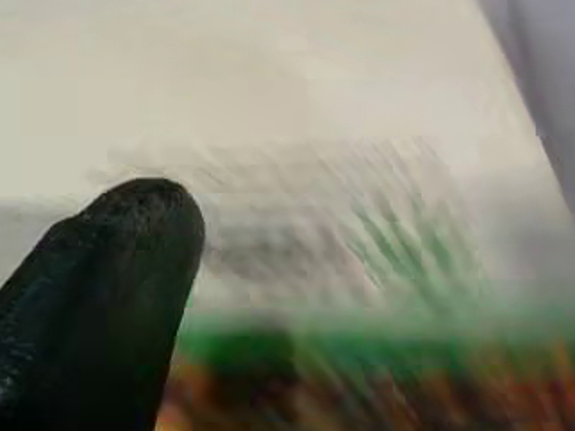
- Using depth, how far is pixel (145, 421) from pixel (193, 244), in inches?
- The actual distance between pixel (145, 421) and pixel (193, 244) is close to 1.1 in.
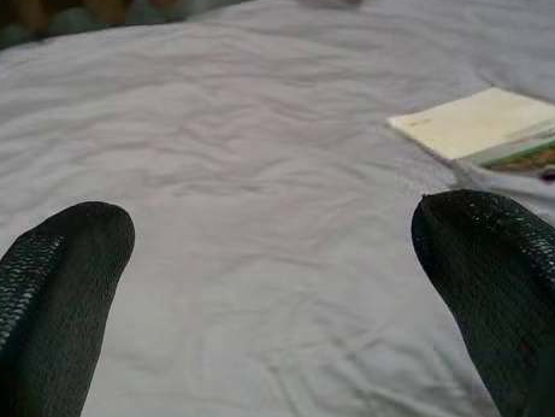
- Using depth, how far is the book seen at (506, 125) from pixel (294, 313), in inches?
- The actual distance between the book seen at (506, 125) and pixel (294, 313) is close to 15.6 in.
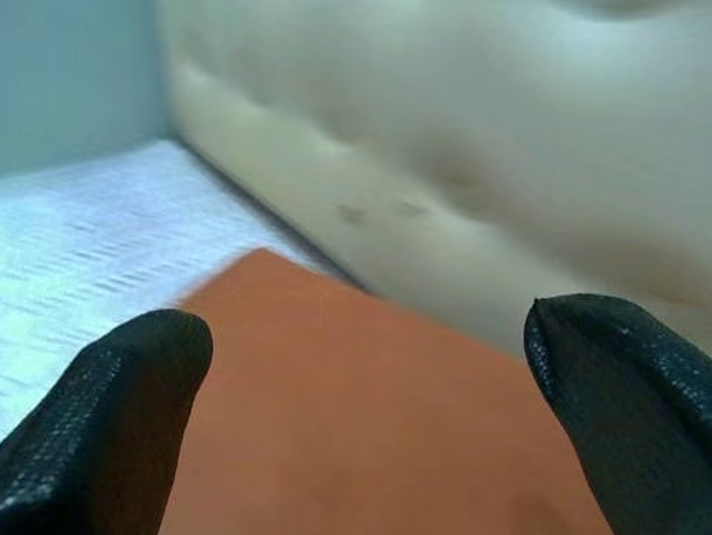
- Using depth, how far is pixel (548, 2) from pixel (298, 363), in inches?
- The actual distance between pixel (548, 2) and pixel (298, 363) is close to 10.0 in.
